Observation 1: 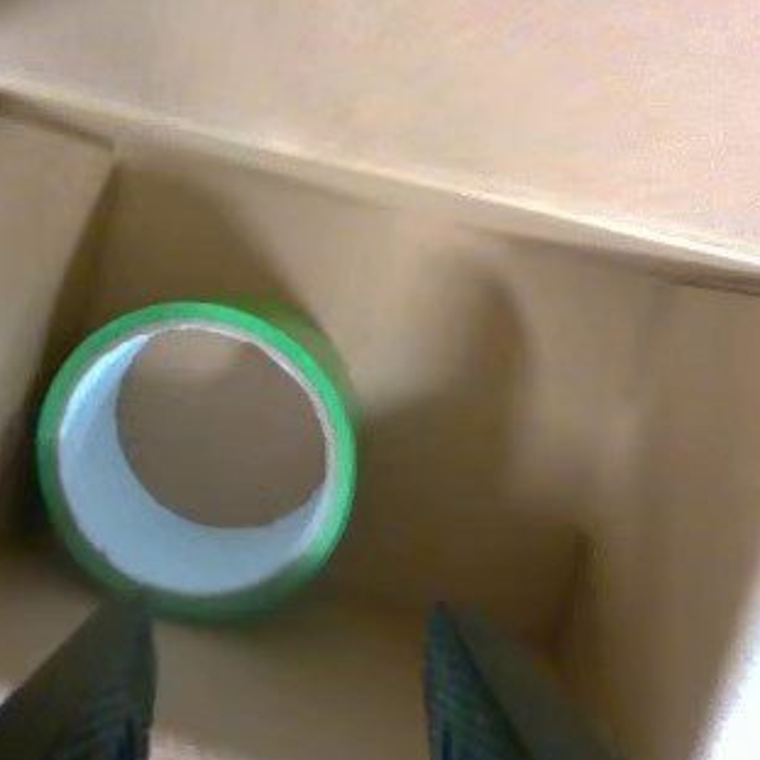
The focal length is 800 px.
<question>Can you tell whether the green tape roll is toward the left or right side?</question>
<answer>left</answer>
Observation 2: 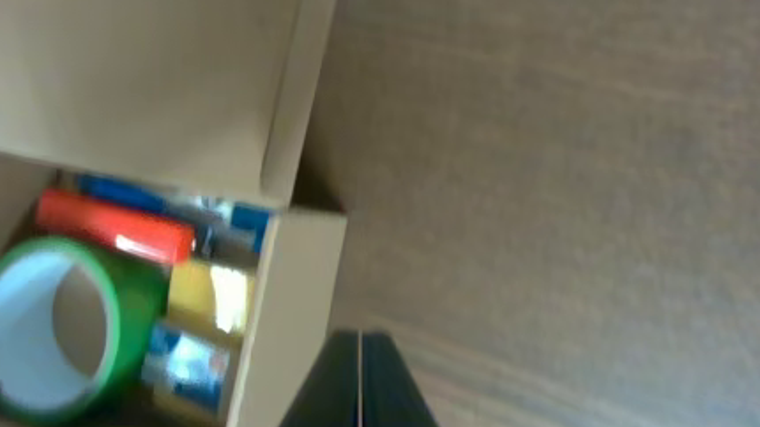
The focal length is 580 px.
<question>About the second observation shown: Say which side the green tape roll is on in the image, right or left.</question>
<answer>left</answer>
